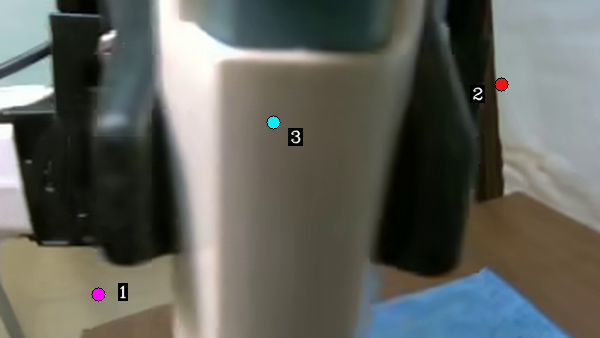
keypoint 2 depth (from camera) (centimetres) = 98.4
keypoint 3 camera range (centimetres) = 5.7
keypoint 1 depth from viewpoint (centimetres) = 149.4
